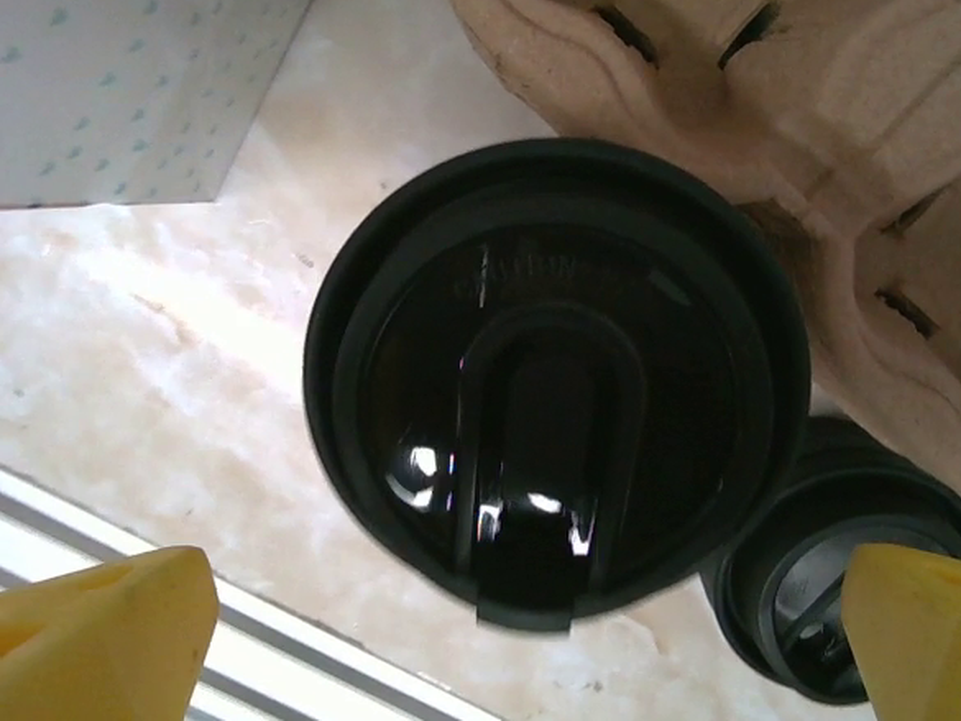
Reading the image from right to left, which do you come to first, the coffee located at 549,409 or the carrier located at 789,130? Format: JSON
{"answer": "the carrier"}

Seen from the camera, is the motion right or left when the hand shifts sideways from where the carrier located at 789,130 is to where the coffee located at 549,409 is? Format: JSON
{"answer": "left"}

